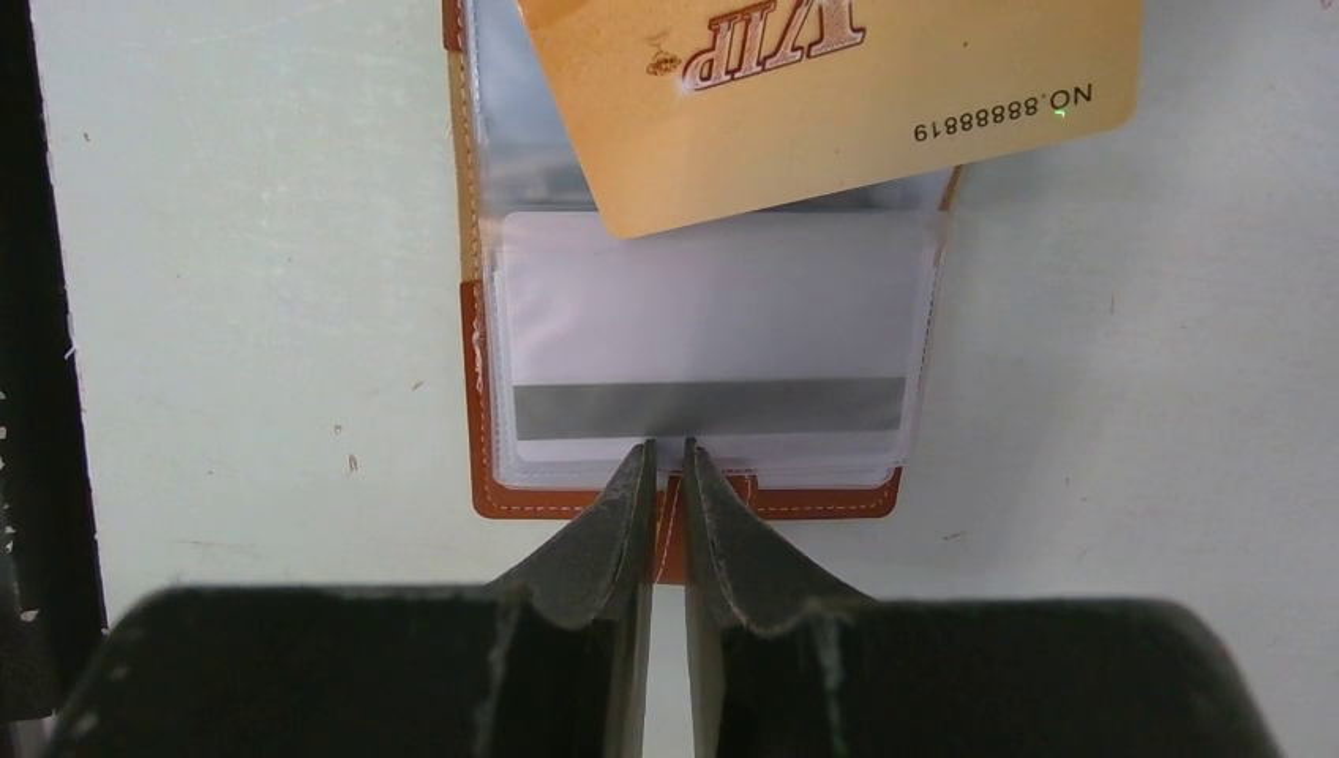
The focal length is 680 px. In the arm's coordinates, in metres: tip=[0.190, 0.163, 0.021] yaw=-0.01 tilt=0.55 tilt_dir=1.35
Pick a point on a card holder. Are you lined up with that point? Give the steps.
Card holder: at (731, 330)
Where the gripper would land: (661, 431)
Error right in the picture ~ 0.013 m
Error up in the picture ~ 0.029 m
Picture right, in the arm's axes = (cos(yaw), sin(yaw)) = (cos(-0.01), sin(-0.01)) = (1.000, -0.010)
Picture up, in the arm's axes = (-sin(yaw), cos(yaw)) = (0.010, 1.000)
Move = error right * picture right + error up * picture up = 0.013 * (1.000, -0.010) + 0.029 * (0.010, 1.000) = (0.013, 0.029) m
Goal = tip + move = (0.190, 0.163) + (0.013, 0.029) = (0.203, 0.192) m
Distance to move = sqrt(0.013**2 + 0.029**2) = 0.032 m
Lined up (within 0.02 m)? 0.032 >= 0.02, so no
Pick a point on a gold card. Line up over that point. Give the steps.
Gold card: at (746, 106)
Where the gripper would land: (661, 431)
Error right in the picture ~ 0.009 m
Error up in the picture ~ 0.071 m
Picture right, in the arm's axes = (cos(yaw), sin(yaw)) = (cos(-0.01), sin(-0.01)) = (1.000, -0.010)
Picture up, in the arm's axes = (-sin(yaw), cos(yaw)) = (0.010, 1.000)
Move = error right * picture right + error up * picture up = 0.009 * (1.000, -0.010) + 0.071 * (0.010, 1.000) = (0.010, 0.071) m
Goal = tip + move = (0.190, 0.163) + (0.010, 0.071) = (0.200, 0.234) m
Distance to move = sqrt(0.010**2 + 0.071**2) = 0.072 m
Lined up to begin with (within 0.02 m)? 0.072 >= 0.02, so no
